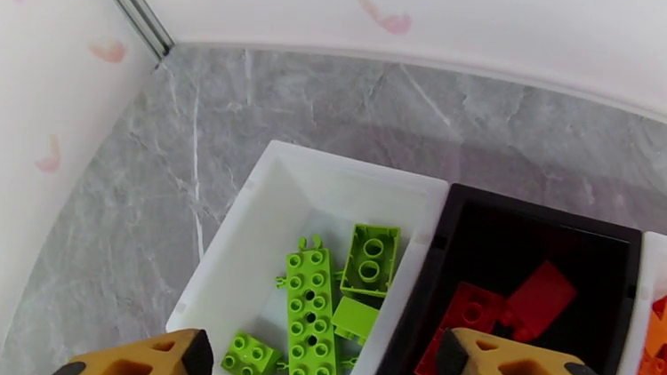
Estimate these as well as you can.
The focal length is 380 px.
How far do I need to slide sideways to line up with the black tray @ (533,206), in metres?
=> right by 0.107
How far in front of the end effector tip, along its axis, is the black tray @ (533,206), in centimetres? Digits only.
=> 8.2
